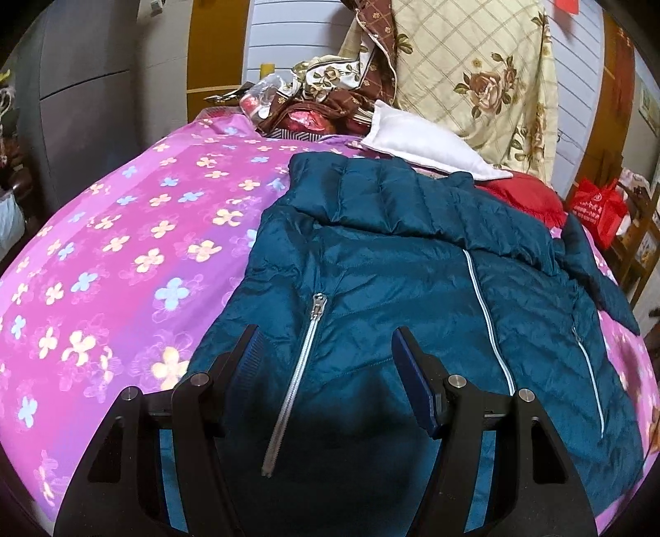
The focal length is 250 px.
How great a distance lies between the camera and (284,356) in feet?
0.555

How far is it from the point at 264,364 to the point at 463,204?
1.213 feet

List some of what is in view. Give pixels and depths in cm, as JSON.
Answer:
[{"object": "pink flowered bedsheet", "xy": [123, 256], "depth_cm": 24.6}, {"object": "floral quilt", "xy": [474, 74], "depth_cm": 61.6}, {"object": "red cushion", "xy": [524, 193], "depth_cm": 50.0}, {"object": "teal quilted jacket", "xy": [412, 269], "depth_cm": 25.3}, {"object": "white pillow", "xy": [420, 144], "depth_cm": 58.3}]

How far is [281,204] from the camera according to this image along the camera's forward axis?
0.929 feet

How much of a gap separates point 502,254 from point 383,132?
1.586ft

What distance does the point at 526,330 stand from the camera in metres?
0.202

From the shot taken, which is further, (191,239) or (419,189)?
(419,189)

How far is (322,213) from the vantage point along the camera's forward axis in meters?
0.285

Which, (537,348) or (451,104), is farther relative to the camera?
(451,104)

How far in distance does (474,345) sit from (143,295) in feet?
1.052

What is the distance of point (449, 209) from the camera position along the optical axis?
1.090 ft

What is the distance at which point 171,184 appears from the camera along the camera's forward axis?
15.38 inches

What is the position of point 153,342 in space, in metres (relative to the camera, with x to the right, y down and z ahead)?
(-0.151, 0.063, 0.178)

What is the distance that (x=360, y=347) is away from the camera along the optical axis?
178 millimetres

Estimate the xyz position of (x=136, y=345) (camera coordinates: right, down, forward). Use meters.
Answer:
(-0.169, 0.066, 0.172)

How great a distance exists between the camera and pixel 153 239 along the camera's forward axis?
275mm

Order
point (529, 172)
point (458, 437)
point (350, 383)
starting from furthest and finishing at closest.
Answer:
point (529, 172) > point (350, 383) > point (458, 437)

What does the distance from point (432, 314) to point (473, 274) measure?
0.105 meters
